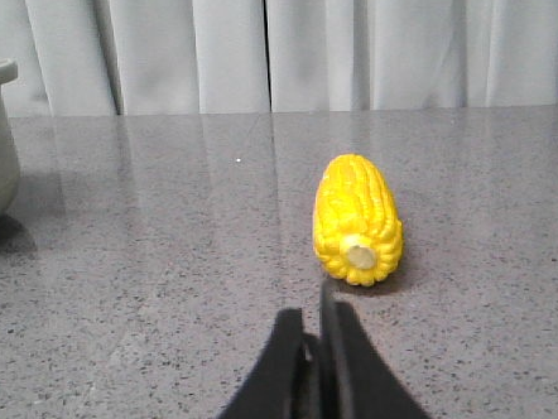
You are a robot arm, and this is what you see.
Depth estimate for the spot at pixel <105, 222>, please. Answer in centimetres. Roughly 46.9 centimetres.
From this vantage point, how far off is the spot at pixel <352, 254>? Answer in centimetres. The depth is 33.2 centimetres.
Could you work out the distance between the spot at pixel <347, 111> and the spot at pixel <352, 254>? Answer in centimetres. About 46.0 centimetres, straight-line.
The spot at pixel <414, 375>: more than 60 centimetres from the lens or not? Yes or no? no
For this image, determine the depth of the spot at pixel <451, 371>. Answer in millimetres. It's 279 millimetres away.
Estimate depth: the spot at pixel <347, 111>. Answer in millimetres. Somewhere near 765 millimetres.
